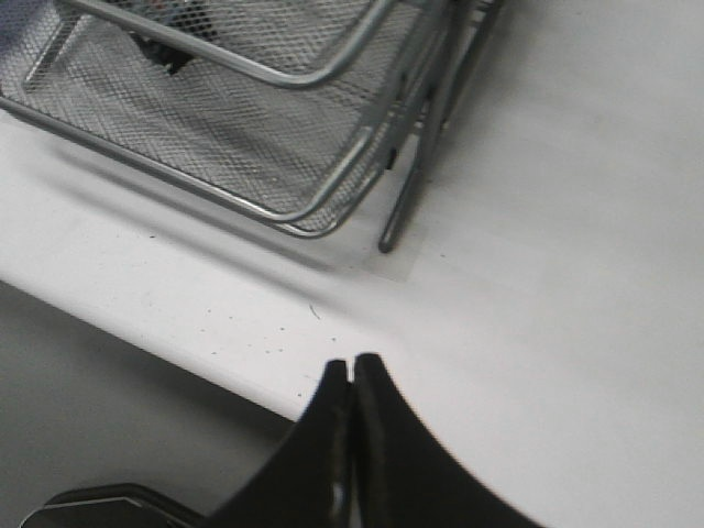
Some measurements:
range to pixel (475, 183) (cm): 36.0
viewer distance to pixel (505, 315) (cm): 32.9
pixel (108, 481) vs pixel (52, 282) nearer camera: pixel (52, 282)
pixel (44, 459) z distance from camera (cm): 102.3
